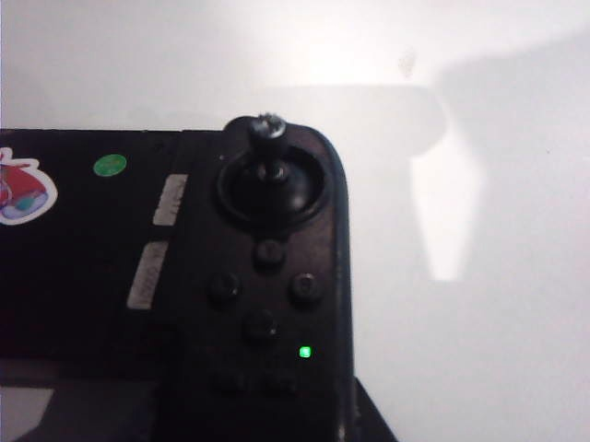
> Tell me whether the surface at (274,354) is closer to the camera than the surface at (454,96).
Yes.
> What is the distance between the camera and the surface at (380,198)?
153 mm.
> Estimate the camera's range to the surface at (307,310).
90 mm.
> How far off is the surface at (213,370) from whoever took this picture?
83 mm.
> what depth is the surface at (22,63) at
195 mm.
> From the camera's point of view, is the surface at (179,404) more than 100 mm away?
No.
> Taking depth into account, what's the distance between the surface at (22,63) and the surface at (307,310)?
191 mm.
